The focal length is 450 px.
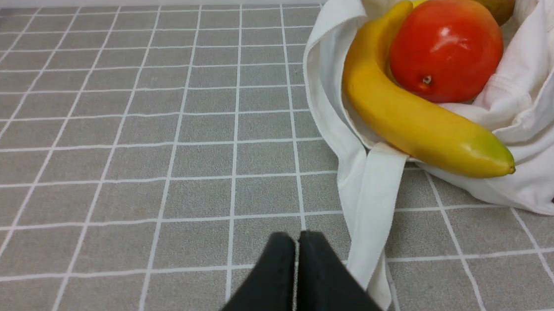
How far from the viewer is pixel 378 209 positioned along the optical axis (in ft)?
0.846

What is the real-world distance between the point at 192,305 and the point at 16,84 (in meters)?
0.297

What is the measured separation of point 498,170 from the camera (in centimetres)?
24.6

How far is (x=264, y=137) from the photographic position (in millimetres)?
363

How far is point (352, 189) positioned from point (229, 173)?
9.7 cm

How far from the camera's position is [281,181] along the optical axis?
1.068 ft

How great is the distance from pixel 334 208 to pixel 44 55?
343 mm

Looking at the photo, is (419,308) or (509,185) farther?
(509,185)

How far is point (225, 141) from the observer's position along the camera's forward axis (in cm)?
36.0

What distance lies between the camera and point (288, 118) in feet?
1.251

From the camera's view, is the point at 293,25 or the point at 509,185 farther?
the point at 293,25

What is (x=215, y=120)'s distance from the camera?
38.0 cm

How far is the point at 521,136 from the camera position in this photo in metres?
0.283

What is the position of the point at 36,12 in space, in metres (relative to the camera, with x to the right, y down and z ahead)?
(-0.281, -0.168, 0.534)

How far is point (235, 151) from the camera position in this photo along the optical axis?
0.351 m

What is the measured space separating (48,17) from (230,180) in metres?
0.348

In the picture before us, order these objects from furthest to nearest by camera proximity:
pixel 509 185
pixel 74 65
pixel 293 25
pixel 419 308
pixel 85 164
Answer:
pixel 293 25, pixel 74 65, pixel 85 164, pixel 509 185, pixel 419 308

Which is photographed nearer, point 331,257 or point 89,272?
point 331,257

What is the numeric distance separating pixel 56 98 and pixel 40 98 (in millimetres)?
14

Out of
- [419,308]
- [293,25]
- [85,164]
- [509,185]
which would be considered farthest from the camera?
[293,25]

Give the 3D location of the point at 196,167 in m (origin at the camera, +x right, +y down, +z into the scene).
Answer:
(-0.061, 0.009, 0.338)

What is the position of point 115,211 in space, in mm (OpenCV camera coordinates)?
(-110, 38, 308)

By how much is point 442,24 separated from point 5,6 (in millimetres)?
505
